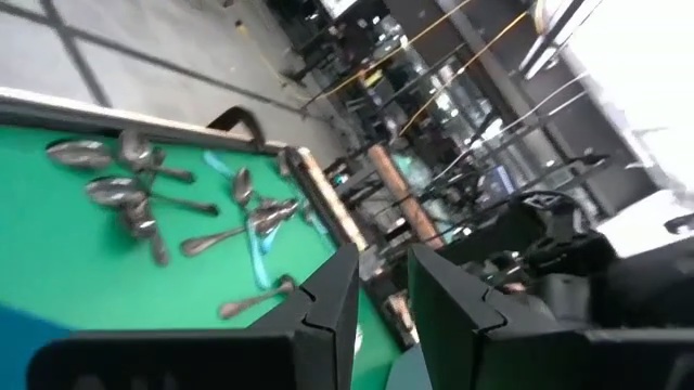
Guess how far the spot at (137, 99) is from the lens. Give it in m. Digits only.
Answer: 1.789
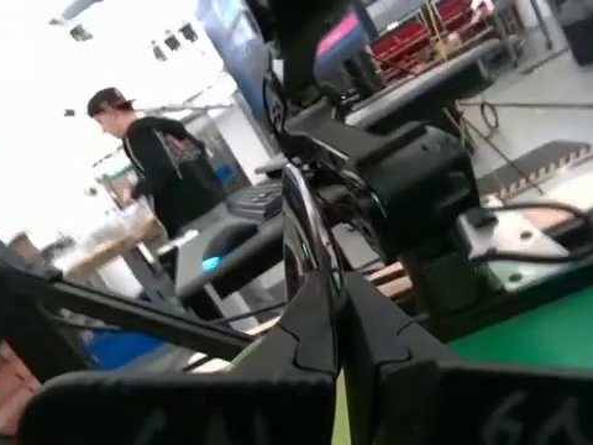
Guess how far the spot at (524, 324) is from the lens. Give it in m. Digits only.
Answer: 0.292
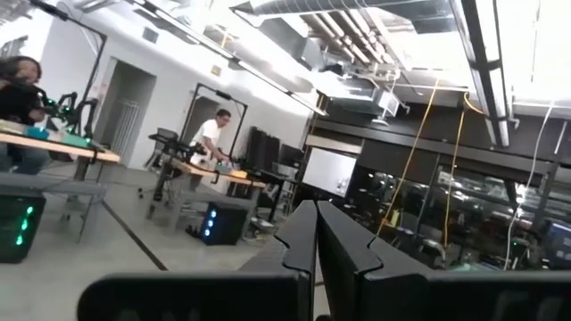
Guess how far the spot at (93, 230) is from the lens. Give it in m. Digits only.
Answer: 2.710
